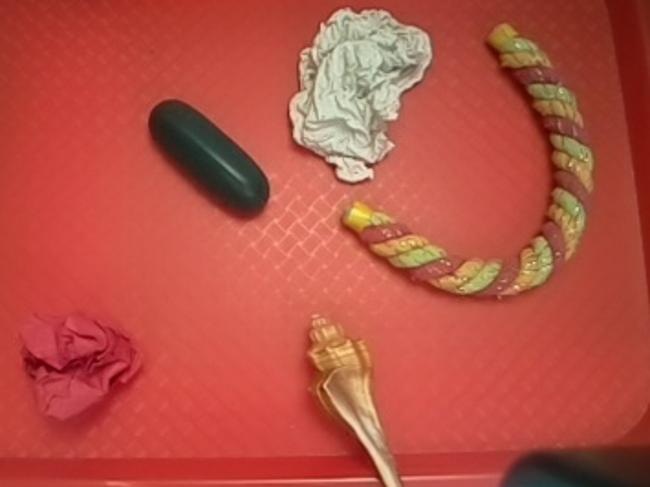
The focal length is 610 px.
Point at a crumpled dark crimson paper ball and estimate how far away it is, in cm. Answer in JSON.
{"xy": [77, 363], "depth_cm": 25.5}
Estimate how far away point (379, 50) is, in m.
0.276
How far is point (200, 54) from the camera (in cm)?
30.6
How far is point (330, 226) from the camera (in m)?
0.293
